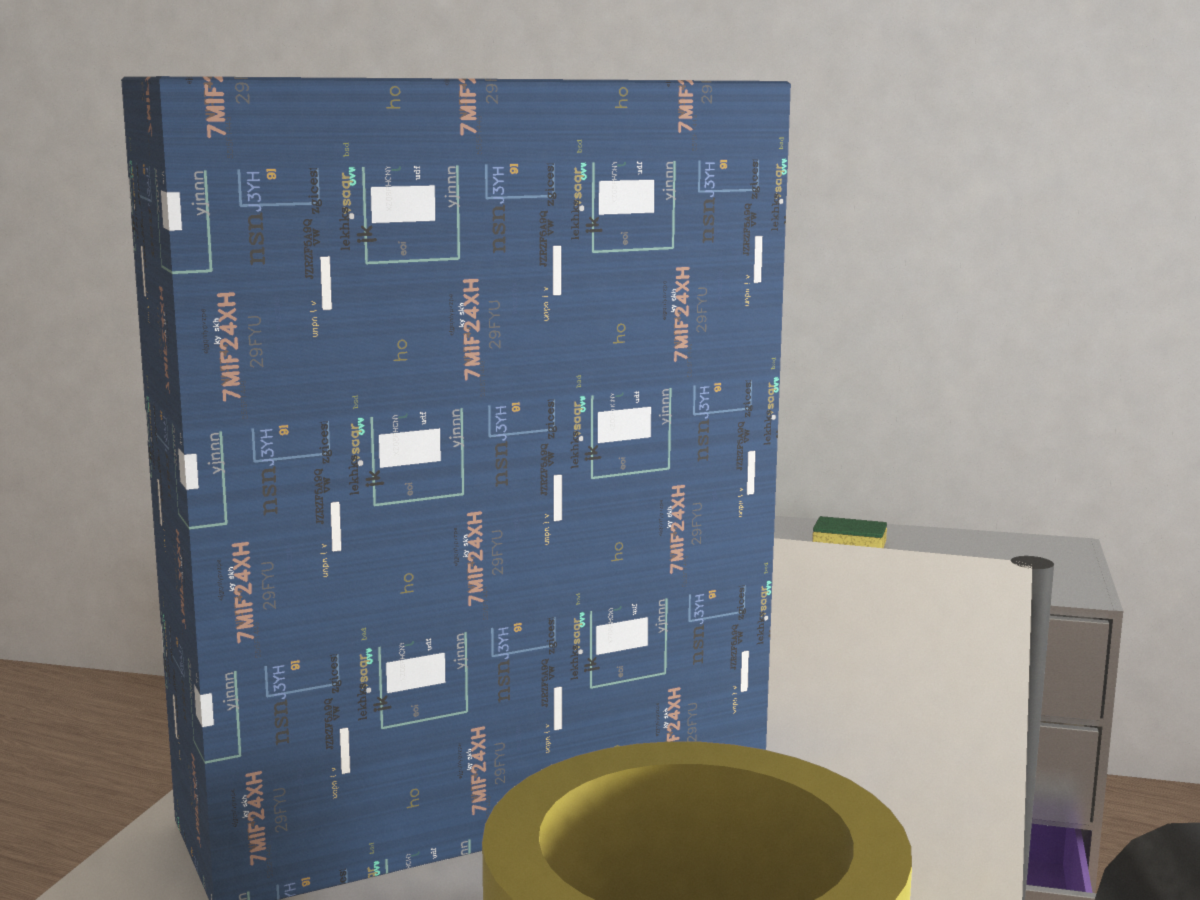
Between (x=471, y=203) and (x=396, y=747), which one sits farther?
(x=396, y=747)

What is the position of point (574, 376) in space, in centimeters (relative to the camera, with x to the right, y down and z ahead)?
(-0.7, -2.1, 41.4)

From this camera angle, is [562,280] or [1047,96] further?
[1047,96]

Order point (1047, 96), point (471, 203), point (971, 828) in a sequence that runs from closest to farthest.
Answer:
point (471, 203)
point (971, 828)
point (1047, 96)

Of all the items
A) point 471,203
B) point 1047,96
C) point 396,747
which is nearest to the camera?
point 471,203

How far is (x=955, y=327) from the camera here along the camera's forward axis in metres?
2.879

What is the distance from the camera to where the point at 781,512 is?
3051mm

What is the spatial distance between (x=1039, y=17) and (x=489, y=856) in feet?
8.771

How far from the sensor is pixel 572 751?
44.3 cm

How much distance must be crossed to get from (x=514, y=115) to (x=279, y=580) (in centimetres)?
14.0

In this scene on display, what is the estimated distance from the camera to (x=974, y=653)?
0.592 m

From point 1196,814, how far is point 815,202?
1.426 metres

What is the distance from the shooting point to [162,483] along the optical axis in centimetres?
40.6

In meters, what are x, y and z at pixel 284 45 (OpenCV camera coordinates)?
(-0.665, -0.853, 3.053)

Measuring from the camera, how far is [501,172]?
1.281 ft

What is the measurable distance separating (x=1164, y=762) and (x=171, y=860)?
291.8 cm

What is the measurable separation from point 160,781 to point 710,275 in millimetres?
2806

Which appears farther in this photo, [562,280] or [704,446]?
[704,446]

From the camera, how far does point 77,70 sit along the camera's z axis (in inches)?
124.89

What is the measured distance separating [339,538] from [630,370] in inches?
3.81

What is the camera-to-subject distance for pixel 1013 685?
0.560 m

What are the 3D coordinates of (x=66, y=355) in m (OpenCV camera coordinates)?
(-1.233, -0.218, 3.347)

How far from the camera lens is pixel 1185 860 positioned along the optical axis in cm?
52.5
